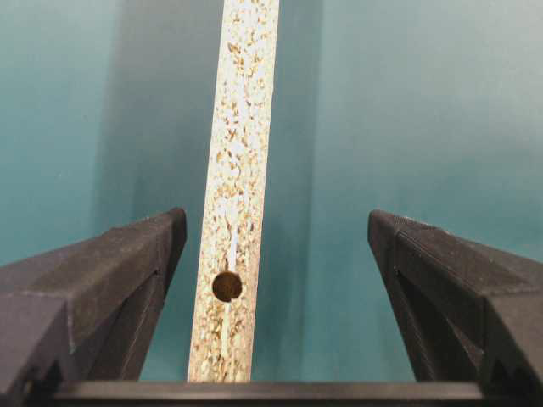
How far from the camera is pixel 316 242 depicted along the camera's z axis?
0.20m

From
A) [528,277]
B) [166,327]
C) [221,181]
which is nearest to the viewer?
[528,277]

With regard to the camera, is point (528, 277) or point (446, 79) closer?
point (528, 277)

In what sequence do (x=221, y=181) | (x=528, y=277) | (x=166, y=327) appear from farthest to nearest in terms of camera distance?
(x=166, y=327) > (x=221, y=181) > (x=528, y=277)

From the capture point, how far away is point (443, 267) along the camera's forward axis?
0.331 ft

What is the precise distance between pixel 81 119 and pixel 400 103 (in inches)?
4.67

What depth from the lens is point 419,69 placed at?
20.7 centimetres

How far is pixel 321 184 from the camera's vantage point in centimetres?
19.9

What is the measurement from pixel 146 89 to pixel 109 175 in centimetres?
3.5

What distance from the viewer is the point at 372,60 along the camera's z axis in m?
0.21

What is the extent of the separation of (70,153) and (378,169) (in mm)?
112

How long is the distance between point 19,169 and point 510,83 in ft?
0.61

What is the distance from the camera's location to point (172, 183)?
7.67 inches

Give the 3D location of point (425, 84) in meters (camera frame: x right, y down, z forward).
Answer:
(0.062, -0.044, 0.207)

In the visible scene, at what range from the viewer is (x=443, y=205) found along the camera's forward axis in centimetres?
20.1

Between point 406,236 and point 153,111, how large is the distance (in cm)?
11.1

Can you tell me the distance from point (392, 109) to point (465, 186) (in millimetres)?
40

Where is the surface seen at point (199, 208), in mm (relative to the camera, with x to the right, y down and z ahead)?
(-23, 3, 194)

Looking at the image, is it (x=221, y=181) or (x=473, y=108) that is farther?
(x=473, y=108)

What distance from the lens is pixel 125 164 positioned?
0.638 ft

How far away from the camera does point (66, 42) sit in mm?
199

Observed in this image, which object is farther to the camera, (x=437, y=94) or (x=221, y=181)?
(x=437, y=94)

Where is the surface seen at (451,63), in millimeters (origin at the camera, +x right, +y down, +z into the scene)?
(73, -53, 208)
